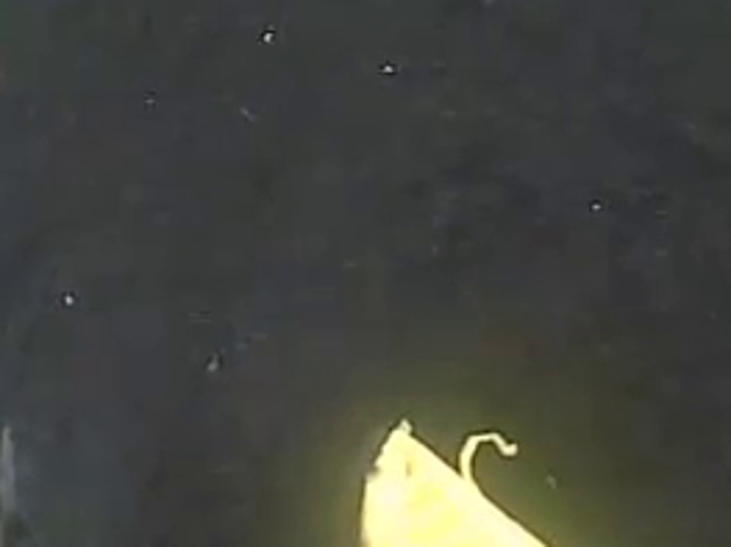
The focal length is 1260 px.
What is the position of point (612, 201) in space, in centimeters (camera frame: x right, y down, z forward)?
(4.4, -1.3, 24.1)

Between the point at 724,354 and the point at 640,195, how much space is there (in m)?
0.033

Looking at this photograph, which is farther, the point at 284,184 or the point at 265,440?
the point at 284,184

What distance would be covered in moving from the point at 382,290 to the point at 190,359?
0.119ft

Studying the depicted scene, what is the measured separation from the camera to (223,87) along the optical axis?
0.239 metres

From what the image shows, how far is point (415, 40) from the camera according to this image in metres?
0.253

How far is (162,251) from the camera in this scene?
218mm

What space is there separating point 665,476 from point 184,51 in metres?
0.114

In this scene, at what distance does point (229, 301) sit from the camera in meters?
0.216

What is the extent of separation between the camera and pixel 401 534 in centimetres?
11.2

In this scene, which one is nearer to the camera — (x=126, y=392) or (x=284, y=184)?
(x=126, y=392)

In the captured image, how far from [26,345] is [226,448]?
38 mm

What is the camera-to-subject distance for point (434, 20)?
25.6cm

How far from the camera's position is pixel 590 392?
0.721 ft

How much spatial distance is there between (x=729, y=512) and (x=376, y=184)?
0.260 feet

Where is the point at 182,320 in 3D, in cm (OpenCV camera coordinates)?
(-3.1, 0.8, 21.2)

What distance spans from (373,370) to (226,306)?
0.088ft

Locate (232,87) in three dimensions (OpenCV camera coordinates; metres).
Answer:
(-0.025, -0.035, 0.239)

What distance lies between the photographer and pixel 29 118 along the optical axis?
22.8cm

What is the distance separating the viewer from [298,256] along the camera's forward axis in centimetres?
22.3
